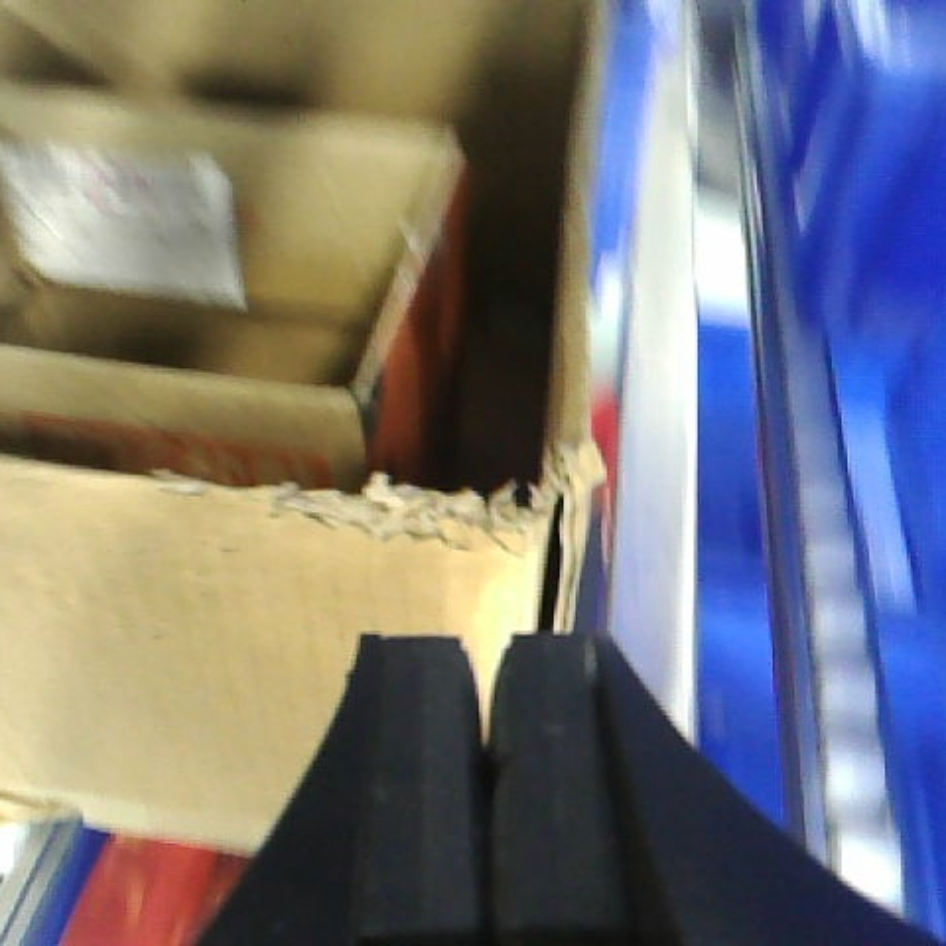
Input: How long is the similar pale label? Report lengths in inches. Format: JSON
Output: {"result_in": 4.2}
Input: So how far away from us is the similar pale label in this picture? Report lengths in inches. Format: JSON
Output: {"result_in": 17.3}
